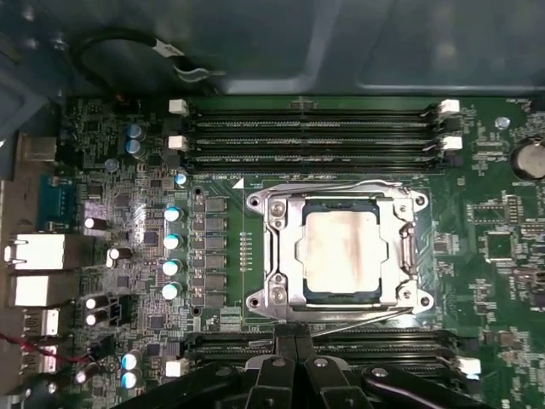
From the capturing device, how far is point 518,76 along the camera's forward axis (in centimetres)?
18.1

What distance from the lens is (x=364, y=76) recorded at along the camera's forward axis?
0.181 meters

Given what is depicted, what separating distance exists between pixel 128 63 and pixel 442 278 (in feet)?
0.657

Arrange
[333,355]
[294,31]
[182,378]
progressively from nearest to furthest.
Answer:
[182,378]
[294,31]
[333,355]

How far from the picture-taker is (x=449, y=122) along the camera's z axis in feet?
0.588

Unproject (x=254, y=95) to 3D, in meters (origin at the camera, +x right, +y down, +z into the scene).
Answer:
(-0.010, -0.066, 0.197)

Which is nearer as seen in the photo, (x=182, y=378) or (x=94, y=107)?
(x=182, y=378)

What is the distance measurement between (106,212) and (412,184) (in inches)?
6.86

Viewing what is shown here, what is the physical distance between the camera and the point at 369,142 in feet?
0.636

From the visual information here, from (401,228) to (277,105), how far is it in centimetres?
9.9

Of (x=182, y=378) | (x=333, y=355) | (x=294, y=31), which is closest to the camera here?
(x=182, y=378)

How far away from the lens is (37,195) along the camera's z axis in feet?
0.577

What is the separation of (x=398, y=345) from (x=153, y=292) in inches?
5.36

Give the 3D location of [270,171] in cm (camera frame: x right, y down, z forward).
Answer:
(0.0, -2.0, 19.1)

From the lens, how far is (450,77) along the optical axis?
0.599 feet

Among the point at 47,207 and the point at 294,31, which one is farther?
the point at 47,207

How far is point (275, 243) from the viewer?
0.184 meters

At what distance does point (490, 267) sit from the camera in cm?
18.9

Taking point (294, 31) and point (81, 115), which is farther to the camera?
point (81, 115)

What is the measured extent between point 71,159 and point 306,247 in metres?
0.136

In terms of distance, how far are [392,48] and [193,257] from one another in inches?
5.72

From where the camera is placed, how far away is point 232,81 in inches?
7.51

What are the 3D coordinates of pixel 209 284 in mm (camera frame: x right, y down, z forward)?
(-33, 40, 179)
